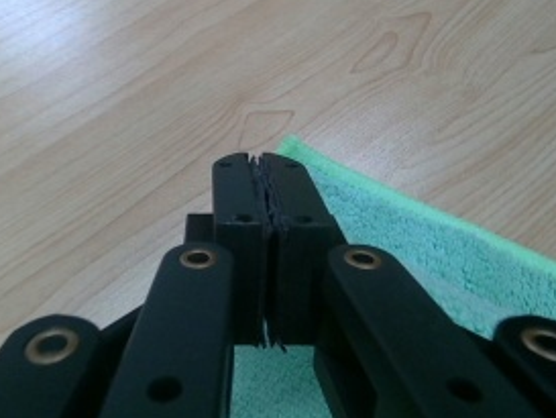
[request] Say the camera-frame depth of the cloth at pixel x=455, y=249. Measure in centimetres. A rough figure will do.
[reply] 17 centimetres
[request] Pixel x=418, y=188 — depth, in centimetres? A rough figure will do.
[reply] 18 centimetres
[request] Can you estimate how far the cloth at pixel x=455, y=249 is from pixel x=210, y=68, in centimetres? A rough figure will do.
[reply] 13 centimetres
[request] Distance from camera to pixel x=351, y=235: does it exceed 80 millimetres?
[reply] yes
